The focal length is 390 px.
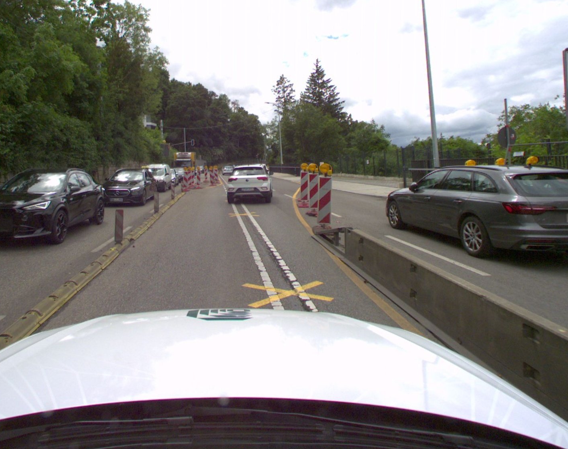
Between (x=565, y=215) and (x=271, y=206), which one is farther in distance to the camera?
(x=271, y=206)

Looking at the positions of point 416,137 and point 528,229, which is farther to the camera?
point 416,137

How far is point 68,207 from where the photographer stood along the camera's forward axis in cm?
777

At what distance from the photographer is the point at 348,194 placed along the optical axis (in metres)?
19.4

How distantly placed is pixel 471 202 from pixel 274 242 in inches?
133

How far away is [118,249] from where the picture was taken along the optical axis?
22.1ft

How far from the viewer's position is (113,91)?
26.2 metres

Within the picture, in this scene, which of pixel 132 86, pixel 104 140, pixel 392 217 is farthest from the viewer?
pixel 132 86

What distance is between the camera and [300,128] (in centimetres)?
4397

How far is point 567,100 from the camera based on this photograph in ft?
28.2

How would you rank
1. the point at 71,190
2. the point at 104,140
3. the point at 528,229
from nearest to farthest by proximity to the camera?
the point at 528,229
the point at 71,190
the point at 104,140

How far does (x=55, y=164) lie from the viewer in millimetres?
15594

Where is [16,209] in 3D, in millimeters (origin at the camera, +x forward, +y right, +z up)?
(6282, -4812, 210)

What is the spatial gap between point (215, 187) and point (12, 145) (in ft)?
54.7

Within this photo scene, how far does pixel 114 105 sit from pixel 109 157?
302 inches

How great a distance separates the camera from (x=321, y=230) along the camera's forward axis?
825 centimetres

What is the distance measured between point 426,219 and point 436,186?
0.66 metres

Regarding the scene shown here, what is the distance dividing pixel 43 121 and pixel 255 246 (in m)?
10.7

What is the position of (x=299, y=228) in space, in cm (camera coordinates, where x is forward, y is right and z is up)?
(953, 28, -7)

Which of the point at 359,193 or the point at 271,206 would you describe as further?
the point at 359,193

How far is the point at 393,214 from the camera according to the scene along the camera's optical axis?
9.74m

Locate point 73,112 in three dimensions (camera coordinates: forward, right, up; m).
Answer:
(19.18, -11.63, 5.96)

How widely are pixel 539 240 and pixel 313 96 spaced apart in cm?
6075
